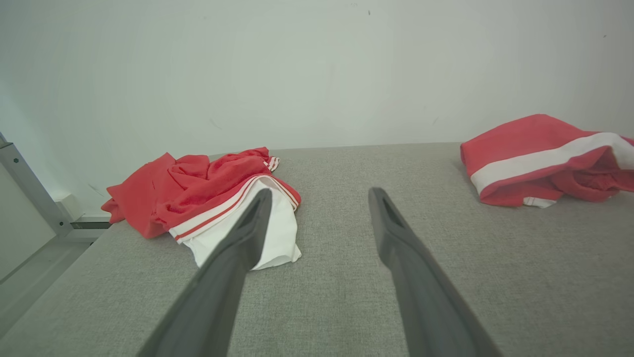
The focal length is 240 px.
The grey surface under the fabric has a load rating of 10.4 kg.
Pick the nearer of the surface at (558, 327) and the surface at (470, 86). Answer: surface at (558, 327)
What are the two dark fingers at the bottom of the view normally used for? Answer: Gripping and picking things up
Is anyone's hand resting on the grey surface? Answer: No, there isn't a hand in view.
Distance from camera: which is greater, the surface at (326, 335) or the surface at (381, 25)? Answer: surface at (381, 25)
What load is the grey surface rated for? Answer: 10.4 kg
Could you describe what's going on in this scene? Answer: Two crumpled pieces of red and white fabric lie on a grey surface, one on the left and one on the right. A plain pale wall rises behind them, and two dark gripper fingers reach in from the bottom. Part of a metal frame shows at the left edge.
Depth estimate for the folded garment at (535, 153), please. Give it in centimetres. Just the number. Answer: 27.5
